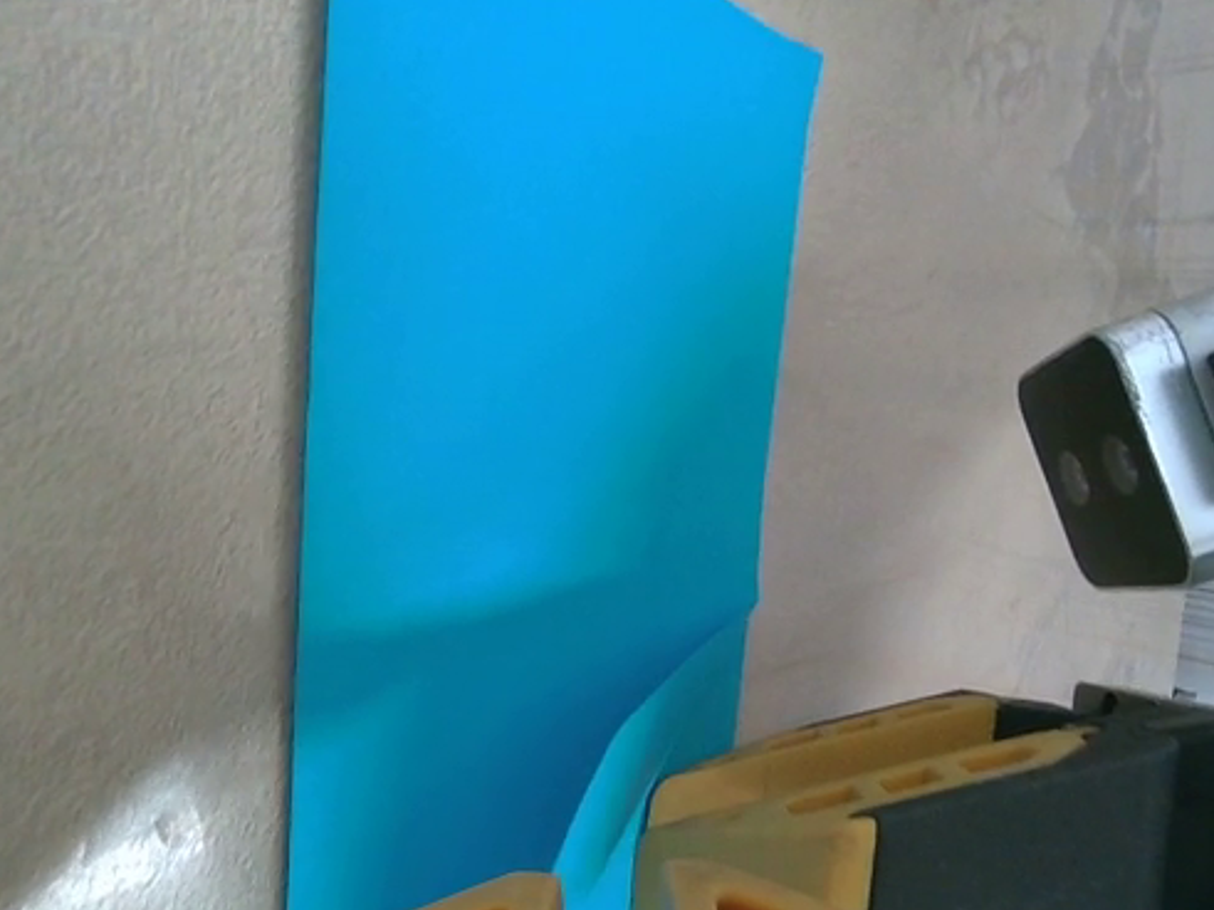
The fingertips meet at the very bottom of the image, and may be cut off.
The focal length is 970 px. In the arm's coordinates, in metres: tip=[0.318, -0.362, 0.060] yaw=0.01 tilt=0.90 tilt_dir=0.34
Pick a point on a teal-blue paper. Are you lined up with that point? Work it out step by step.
Teal-blue paper: at (564, 147)
Going straight down, the gripper lands at: (352, 786)
Error right in the image ~ 0.036 m
Error up in the image ~ 0.081 m
Image right, in the arm's axes = (cos(yaw), sin(yaw)) = (cos(0.01), sin(0.01)) = (1.000, 0.010)
Image up, in the arm's axes = (-sin(yaw), cos(yaw)) = (-0.010, 1.000)
Move = error right * image right + error up * image up = 0.036 * (1.000, 0.010) + 0.081 * (-0.010, 1.000) = (0.035, 0.081) m
Goal = tip + move = (0.318, -0.362) + (0.035, 0.081) = (0.353, -0.281) m
Distance to move = sqrt(0.035**2 + 0.081**2) = 0.088 m
Lined up (within 0.02 m)? 0.088 >= 0.02, so no
